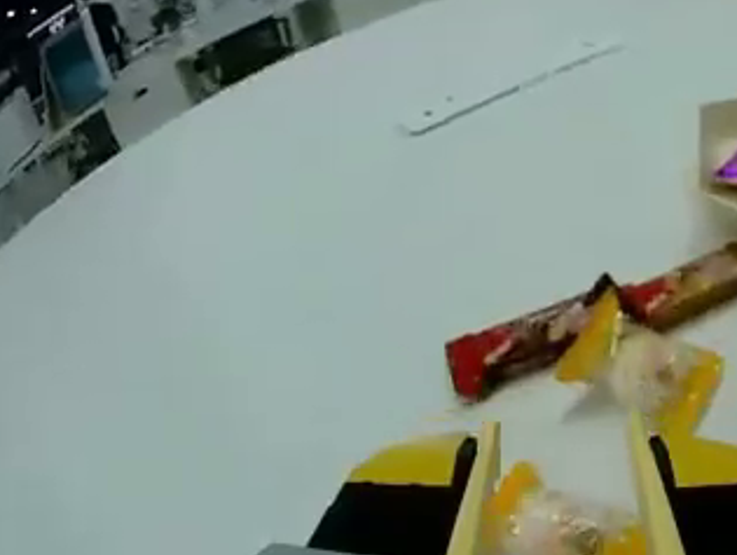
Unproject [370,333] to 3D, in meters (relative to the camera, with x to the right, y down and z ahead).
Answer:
(0.001, 0.033, 0.296)

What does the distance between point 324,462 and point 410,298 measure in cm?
11.4

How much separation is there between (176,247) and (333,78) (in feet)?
1.267

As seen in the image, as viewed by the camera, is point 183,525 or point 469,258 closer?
point 183,525

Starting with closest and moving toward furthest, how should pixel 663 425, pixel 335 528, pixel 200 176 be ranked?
pixel 335 528
pixel 663 425
pixel 200 176

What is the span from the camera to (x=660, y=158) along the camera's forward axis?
30.9 cm

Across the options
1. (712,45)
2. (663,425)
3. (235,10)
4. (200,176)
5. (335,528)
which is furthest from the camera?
(235,10)

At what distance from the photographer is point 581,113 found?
1.297 feet

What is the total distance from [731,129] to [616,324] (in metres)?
0.220

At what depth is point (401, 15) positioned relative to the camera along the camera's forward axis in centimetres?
95.7

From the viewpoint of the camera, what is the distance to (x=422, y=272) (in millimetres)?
317

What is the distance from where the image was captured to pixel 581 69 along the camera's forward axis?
1.544 ft

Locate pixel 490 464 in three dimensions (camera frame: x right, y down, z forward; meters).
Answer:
(0.023, 0.040, 0.099)

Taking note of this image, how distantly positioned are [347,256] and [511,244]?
0.398 ft

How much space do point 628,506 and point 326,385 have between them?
0.172 m

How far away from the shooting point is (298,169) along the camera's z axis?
1.670 feet

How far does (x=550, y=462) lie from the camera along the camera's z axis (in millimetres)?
193

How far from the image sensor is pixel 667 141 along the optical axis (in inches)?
12.61

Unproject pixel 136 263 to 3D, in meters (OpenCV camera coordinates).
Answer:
(-0.261, -0.008, 0.503)

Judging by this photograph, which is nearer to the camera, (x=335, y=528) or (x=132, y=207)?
(x=335, y=528)

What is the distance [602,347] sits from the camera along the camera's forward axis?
0.635 feet

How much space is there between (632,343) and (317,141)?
43.7 centimetres

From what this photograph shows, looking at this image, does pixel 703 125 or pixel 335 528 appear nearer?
pixel 335 528
